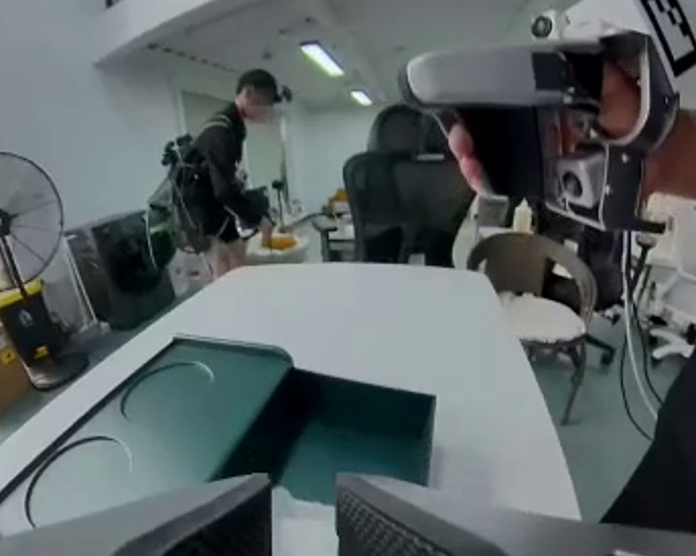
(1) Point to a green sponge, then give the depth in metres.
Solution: can't see any green sponge
(2) Distance from camera: which is greater, the surface at column 41, row 392 or the surface at column 494, row 297?
Solution: the surface at column 41, row 392
(3) is the box at column 179, row 421 more distant from the lens than the surface at column 143, row 177
Yes or no?
Solution: no
